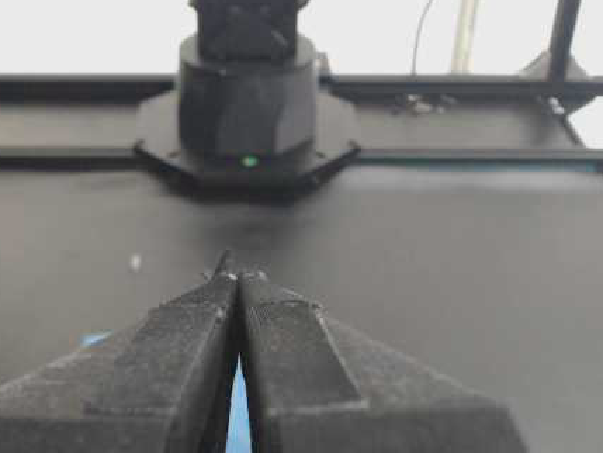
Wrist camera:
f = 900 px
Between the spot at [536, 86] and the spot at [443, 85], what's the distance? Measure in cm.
Straight line: 8.9 cm.
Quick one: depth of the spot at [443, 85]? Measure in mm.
847 mm.
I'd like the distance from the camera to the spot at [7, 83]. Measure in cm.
About 81.5 cm.
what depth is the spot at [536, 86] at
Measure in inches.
Roughly 33.8 in.
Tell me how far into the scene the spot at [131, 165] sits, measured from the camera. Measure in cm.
Its depth is about 69.0 cm.
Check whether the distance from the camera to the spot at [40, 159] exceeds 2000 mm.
Nope.
